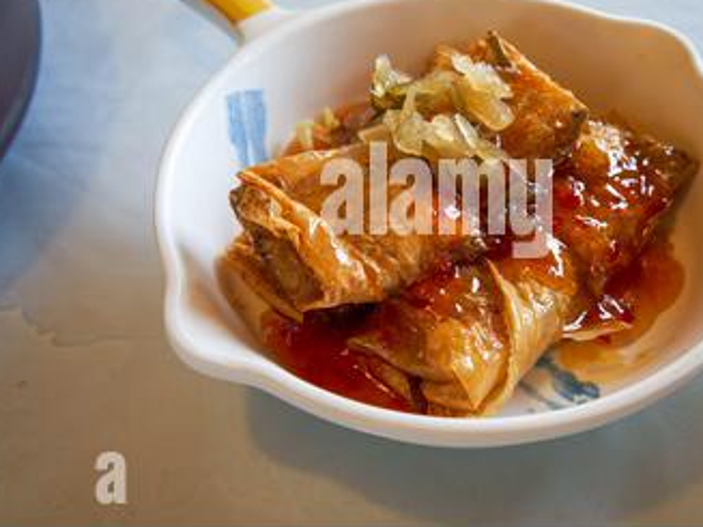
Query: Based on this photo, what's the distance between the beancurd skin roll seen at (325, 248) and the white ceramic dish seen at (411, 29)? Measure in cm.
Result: Approximately 9.8 centimeters.
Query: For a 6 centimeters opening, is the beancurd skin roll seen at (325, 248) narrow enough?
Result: Yes.
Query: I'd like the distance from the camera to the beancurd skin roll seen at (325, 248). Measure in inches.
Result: Approximately 13.9 inches.
